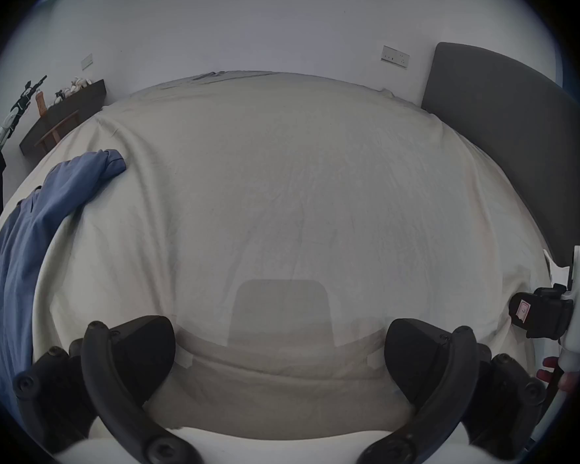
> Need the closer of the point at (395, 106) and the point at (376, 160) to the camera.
point at (376, 160)
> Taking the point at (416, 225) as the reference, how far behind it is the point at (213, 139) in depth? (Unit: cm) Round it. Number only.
6
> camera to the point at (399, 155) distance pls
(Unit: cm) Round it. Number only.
22
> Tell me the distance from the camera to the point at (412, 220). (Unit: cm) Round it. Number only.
14
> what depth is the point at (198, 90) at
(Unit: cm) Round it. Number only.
42
